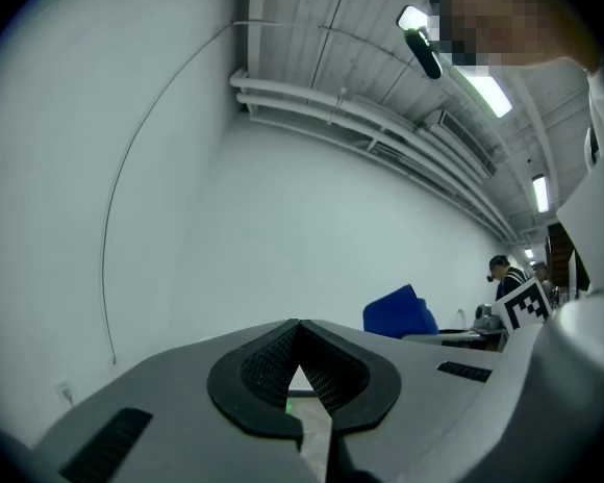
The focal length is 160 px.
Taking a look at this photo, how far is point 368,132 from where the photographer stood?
1.30m

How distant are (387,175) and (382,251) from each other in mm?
932

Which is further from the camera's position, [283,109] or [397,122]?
[283,109]

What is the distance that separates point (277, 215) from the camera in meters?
1.33

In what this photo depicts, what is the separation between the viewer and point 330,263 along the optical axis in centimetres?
135.6

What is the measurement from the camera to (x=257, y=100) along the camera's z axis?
113.5 cm

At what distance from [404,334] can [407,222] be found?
184.0 centimetres

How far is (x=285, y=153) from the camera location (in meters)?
1.45

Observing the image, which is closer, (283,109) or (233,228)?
(233,228)

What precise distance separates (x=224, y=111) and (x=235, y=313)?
182.9cm

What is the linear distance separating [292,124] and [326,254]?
55.19 inches

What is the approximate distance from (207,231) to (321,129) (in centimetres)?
158.8

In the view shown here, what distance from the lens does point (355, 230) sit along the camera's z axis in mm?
1459

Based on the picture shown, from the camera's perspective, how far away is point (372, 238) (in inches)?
58.44

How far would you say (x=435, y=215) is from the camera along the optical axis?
177.5cm

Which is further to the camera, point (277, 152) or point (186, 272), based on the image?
point (277, 152)

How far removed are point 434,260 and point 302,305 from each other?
1734mm

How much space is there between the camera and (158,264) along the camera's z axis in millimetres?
850

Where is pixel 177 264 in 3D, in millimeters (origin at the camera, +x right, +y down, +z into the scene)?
(-1025, 192, 1080)

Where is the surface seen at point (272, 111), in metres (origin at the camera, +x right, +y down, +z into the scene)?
(-0.318, -1.456, 1.455)

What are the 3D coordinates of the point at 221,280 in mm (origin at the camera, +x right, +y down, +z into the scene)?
(-643, 313, 1146)
